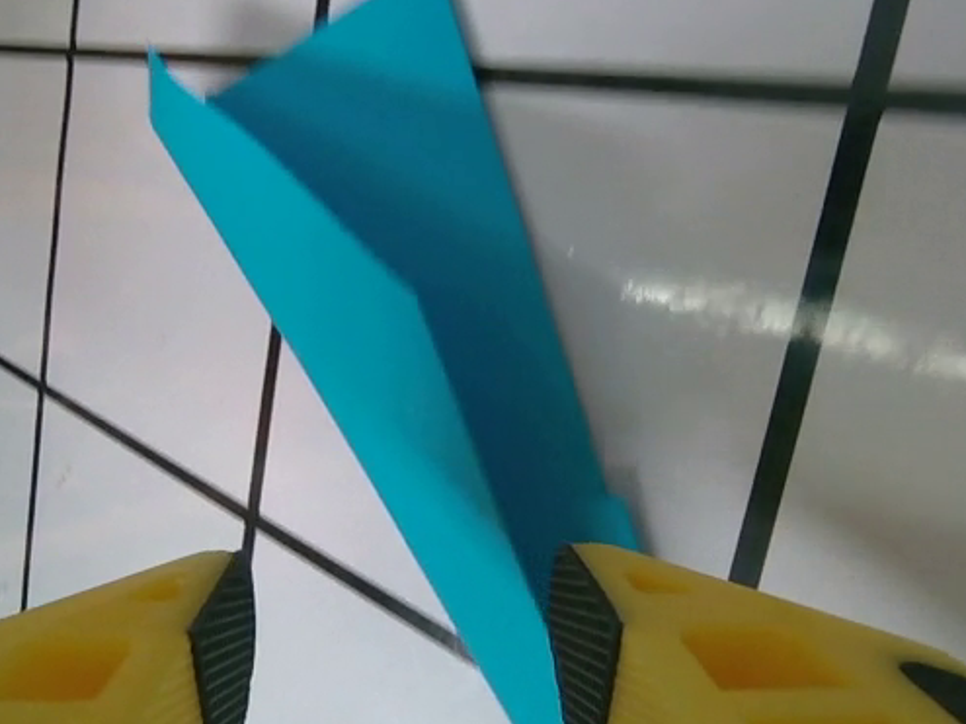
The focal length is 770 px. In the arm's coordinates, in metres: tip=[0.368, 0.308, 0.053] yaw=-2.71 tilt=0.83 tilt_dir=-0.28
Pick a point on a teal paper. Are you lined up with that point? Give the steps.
Teal paper: at (344, 168)
Going straight down, the gripper lands at: (556, 521)
Error right in the image ≈ -0.041 m
Error up in the image ≈ 0.063 m
Image right, in the arm's axes = (cos(yaw), sin(yaw)) = (cos(-2.71), sin(-2.71)) = (-0.908, -0.418)
Image up, in the arm's axes = (-sin(yaw), cos(yaw)) = (0.418, -0.908)
Move = error right × image right + error up × image up = -0.041 × (-0.908, -0.418) + 0.063 × (0.418, -0.908) = (0.064, -0.040) m
Target = tip + move = (0.368, 0.308) + (0.064, -0.040) = (0.432, 0.268) m
Distance to move = √(0.064² + (-0.040)²) = 0.075 m
Lined up (within 0.02 m)? 0.075 ≥ 0.02, so no
